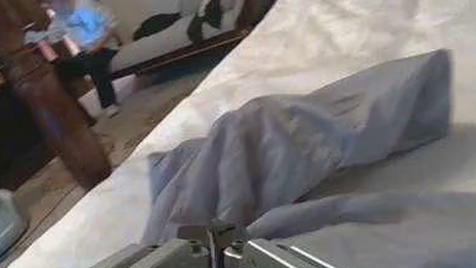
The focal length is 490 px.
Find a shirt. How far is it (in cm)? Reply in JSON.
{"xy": [85, 25], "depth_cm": 397.0}
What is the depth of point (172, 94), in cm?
369.1
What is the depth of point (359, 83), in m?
0.518
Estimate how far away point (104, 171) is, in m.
1.073
